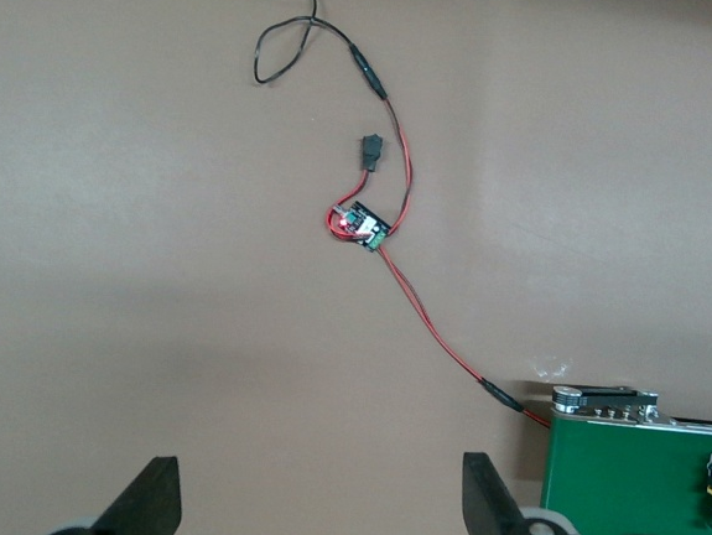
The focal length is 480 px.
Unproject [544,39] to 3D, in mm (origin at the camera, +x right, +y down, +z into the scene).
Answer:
(205, -248, 527)

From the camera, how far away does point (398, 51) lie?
1.732 ft

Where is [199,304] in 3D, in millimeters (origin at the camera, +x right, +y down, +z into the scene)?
(-177, 42, 541)

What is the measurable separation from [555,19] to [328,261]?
36.1 centimetres

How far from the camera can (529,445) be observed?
21.57 inches

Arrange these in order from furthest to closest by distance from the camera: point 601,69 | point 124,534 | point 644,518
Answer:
point 601,69, point 644,518, point 124,534

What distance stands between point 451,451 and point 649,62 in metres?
0.48

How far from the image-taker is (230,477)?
1.803 feet

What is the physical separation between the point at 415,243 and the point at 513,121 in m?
0.17

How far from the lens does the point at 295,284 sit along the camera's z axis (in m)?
0.54

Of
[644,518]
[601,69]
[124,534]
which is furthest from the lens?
[601,69]

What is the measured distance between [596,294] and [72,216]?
597 mm

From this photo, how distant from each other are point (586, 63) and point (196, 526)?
689 mm

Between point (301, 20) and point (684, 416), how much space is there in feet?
2.04

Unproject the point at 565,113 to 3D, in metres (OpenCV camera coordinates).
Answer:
(0.230, -0.169, 0.531)

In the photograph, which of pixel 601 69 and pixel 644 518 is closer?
pixel 644 518

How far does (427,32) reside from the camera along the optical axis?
52.7cm

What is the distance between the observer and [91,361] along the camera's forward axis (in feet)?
1.78

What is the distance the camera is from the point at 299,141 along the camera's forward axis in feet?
1.75

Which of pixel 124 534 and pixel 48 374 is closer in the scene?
pixel 124 534

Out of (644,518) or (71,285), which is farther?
(71,285)

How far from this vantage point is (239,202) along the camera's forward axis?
53.6 cm

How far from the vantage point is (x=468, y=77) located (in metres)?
0.53
